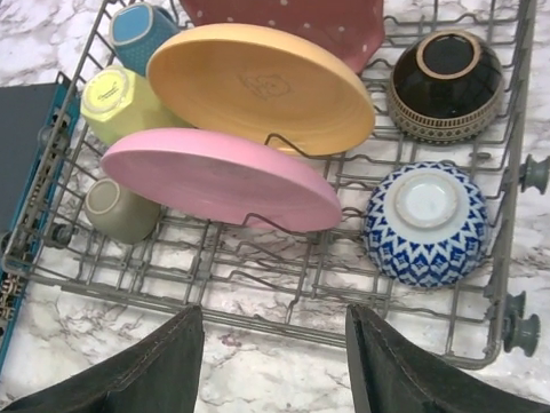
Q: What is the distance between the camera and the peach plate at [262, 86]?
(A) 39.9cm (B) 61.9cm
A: A
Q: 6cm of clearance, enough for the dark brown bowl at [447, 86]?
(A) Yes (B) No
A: B
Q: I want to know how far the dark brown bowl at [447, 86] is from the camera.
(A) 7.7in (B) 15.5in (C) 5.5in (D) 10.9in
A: B
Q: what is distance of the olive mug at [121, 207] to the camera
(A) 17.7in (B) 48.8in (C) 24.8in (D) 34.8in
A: A
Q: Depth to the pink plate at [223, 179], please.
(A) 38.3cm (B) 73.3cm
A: A
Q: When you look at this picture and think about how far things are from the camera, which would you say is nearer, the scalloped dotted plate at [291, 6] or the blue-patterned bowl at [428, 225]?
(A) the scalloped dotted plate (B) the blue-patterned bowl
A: B
